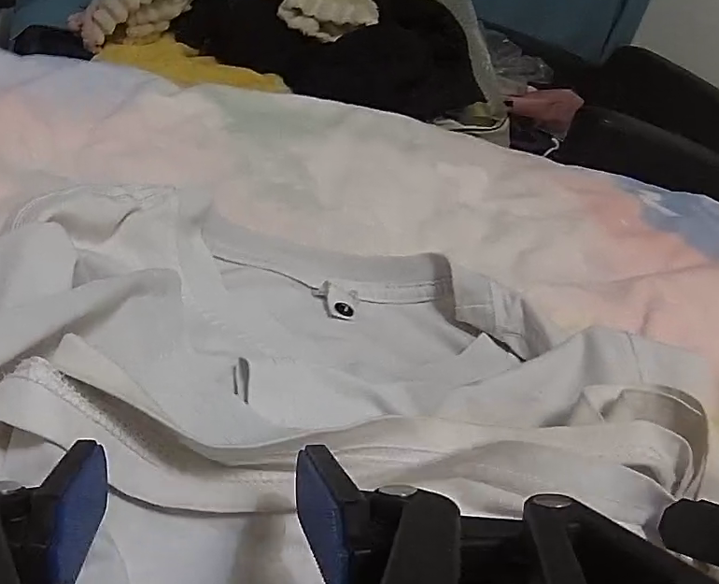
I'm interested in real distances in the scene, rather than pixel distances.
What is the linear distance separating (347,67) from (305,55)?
70mm

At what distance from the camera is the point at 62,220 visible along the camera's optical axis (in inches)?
10.17

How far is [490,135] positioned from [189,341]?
1.082 meters

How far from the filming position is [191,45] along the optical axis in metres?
1.099

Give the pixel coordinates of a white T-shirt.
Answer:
(284, 340)

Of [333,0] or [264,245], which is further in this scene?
[333,0]

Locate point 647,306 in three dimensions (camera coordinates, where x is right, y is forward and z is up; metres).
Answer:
(0.219, 0.496, -0.010)

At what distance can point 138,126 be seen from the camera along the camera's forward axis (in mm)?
413

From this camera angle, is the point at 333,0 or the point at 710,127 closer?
the point at 333,0

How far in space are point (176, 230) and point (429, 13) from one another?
102.5 centimetres

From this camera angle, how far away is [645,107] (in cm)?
167.5

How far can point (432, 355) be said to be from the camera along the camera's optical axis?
337 mm

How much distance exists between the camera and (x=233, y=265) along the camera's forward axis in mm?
346

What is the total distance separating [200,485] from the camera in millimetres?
186

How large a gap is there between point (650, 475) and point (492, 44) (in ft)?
4.816

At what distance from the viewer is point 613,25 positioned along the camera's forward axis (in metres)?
1.851

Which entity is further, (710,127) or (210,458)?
(710,127)

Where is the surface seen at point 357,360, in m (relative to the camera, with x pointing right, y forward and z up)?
(-0.001, 0.314, -0.030)
